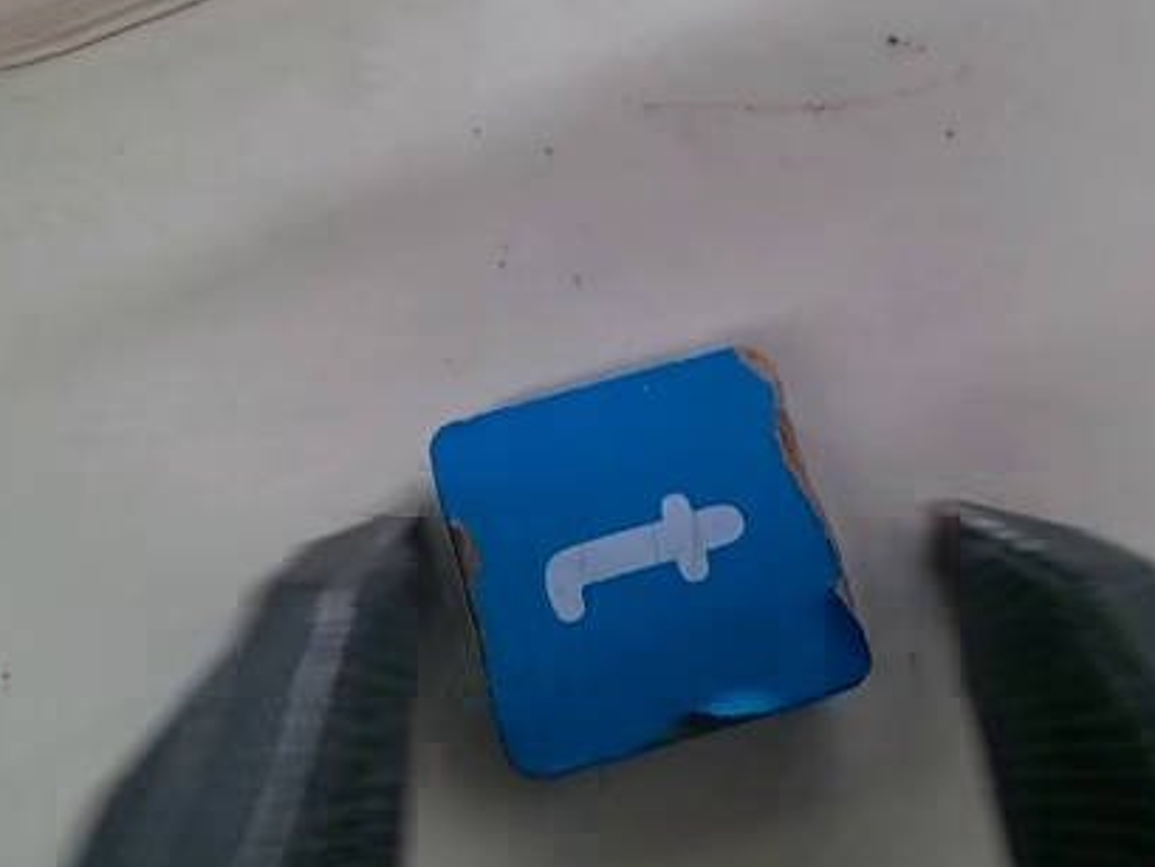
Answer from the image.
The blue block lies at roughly 0.098 m from the camera.
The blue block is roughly 0.032 m across.
